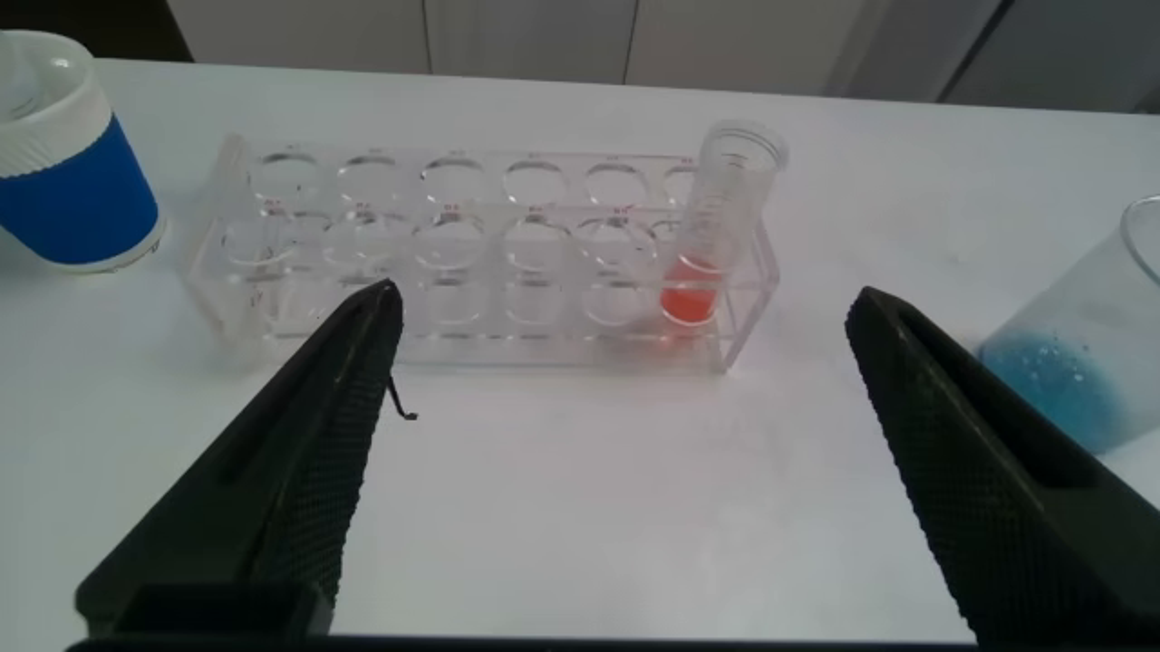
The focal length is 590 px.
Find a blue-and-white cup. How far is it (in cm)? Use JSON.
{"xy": [66, 163], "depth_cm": 24.9}
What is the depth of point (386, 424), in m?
0.261
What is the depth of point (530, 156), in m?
0.277
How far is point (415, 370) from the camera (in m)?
0.279
